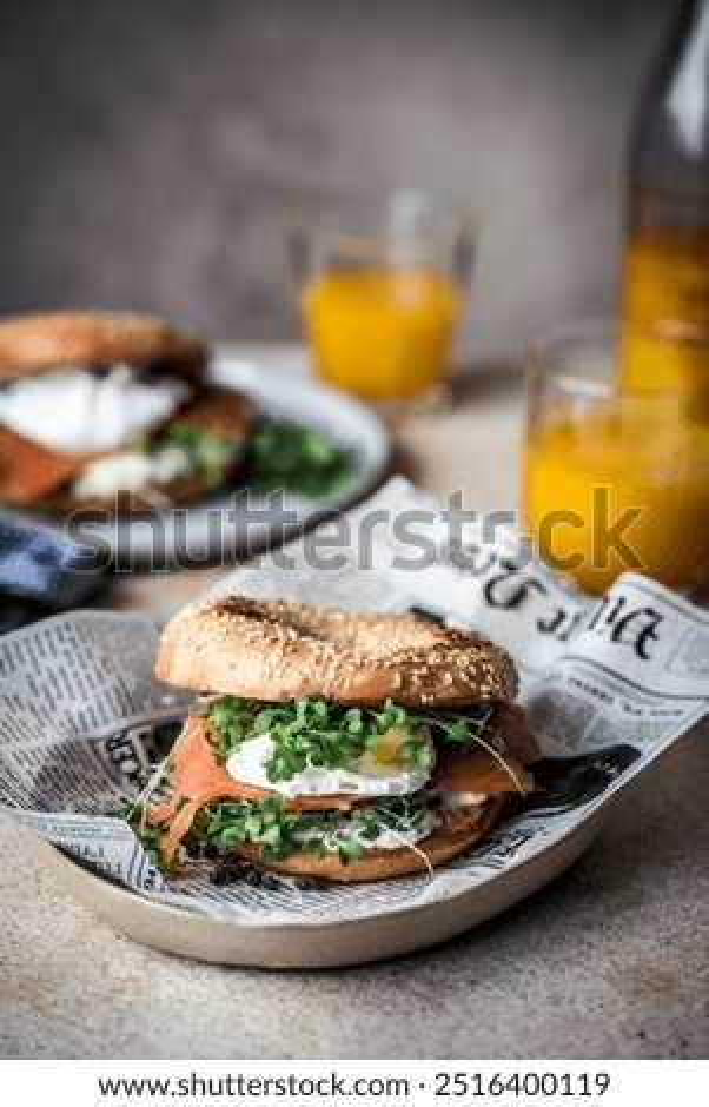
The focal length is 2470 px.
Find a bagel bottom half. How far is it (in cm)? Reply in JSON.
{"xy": [392, 860], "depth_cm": 73.0}
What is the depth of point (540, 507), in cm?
99.2
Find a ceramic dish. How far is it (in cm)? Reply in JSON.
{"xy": [316, 936], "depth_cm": 69.5}
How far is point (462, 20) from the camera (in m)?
1.39
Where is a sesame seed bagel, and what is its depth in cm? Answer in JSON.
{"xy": [330, 653], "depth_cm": 74.2}
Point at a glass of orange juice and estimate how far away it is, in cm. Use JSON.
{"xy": [385, 290], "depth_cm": 122.1}
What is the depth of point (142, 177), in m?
1.47
